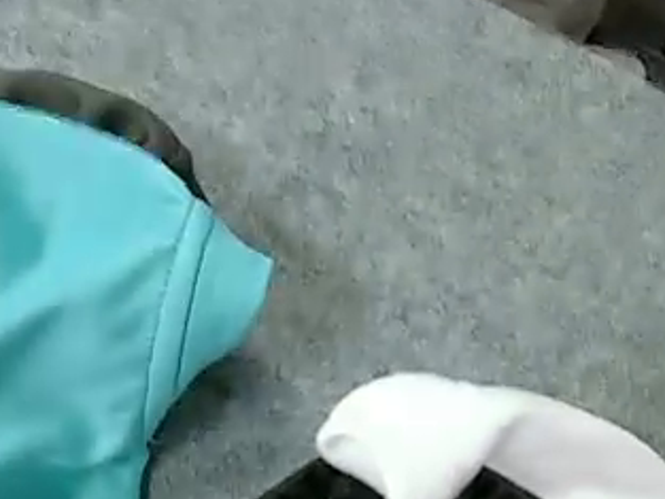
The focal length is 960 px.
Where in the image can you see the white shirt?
[425,449]

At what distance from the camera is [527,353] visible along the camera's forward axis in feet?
1.077

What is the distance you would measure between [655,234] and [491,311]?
0.072 m

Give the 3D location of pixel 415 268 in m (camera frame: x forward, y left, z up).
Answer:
(0.337, -0.029, -0.007)

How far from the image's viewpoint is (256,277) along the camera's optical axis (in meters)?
0.280

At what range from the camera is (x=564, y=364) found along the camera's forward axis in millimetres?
328

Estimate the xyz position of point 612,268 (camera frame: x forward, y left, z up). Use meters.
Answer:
(0.344, -0.102, -0.007)

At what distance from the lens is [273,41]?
36.6 centimetres

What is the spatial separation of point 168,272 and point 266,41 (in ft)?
0.418

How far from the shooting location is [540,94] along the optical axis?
0.369m

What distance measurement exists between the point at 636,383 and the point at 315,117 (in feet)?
0.489

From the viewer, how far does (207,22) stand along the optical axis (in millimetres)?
367

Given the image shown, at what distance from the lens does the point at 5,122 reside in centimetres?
28.2

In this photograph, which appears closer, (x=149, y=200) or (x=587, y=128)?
(x=149, y=200)

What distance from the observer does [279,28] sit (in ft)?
1.209

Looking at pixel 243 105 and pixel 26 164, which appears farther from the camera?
pixel 243 105

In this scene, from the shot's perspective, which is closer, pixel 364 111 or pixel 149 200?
pixel 149 200

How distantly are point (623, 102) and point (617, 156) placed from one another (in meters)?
0.024
